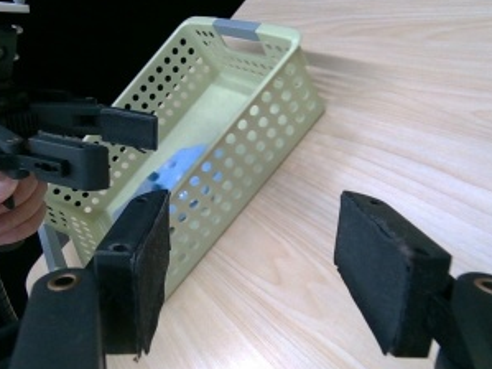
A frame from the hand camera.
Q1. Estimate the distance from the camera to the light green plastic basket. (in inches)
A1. Around 17.0 in.

